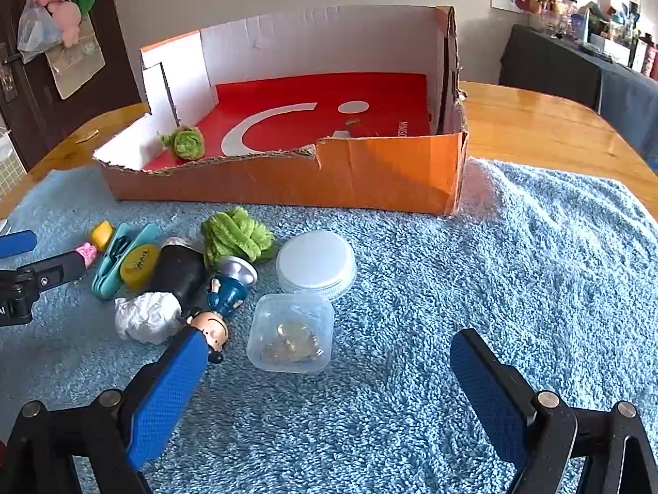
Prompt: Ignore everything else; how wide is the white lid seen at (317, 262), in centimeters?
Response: 3.9 centimeters

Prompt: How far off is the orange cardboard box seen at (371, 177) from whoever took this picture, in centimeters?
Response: 16.3 centimeters

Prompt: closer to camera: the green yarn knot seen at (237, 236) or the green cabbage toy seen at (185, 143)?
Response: The green yarn knot

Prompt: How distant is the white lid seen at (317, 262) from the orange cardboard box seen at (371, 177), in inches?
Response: 2.1 inches

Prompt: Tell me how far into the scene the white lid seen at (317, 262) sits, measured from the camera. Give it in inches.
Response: 5.9 inches

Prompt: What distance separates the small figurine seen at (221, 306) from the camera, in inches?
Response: 5.4 inches

